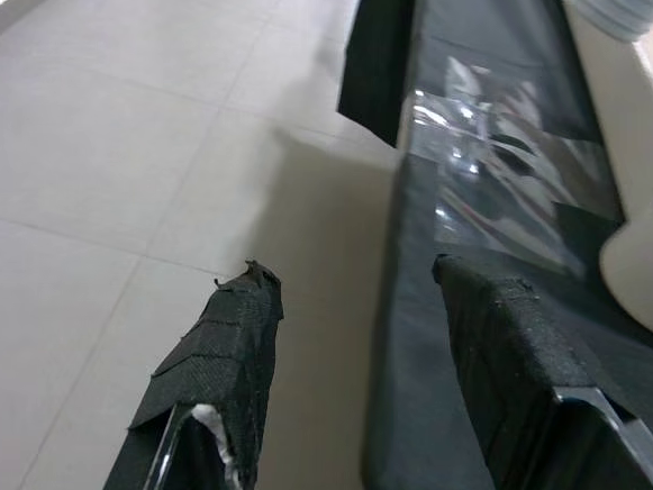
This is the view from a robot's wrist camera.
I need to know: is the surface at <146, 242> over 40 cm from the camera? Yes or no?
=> yes
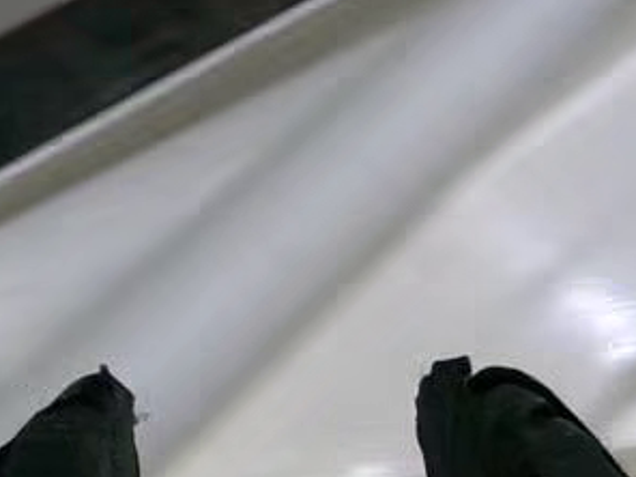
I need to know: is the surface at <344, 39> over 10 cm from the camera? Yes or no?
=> yes
